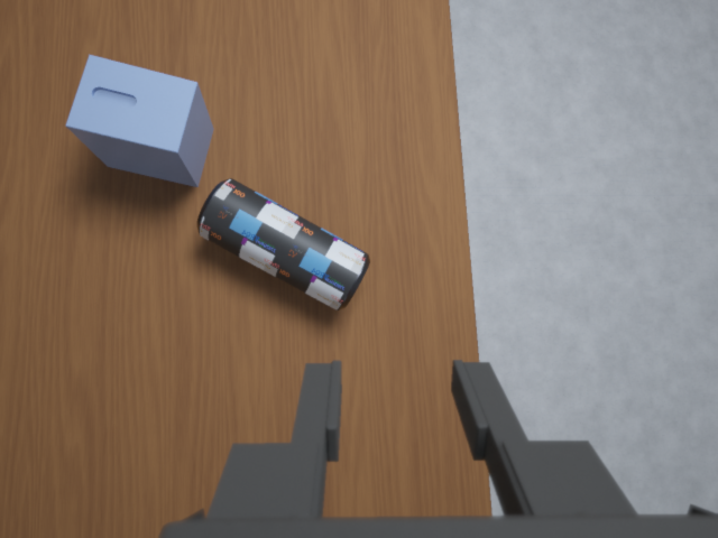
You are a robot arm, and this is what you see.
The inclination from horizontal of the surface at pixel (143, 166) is 90 deg.
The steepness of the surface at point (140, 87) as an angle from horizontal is 0 deg.
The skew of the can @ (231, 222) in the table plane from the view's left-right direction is 28 deg.
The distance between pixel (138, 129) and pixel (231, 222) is 9 centimeters.
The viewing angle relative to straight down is 12 deg.
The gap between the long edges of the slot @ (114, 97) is 1 centimeter.
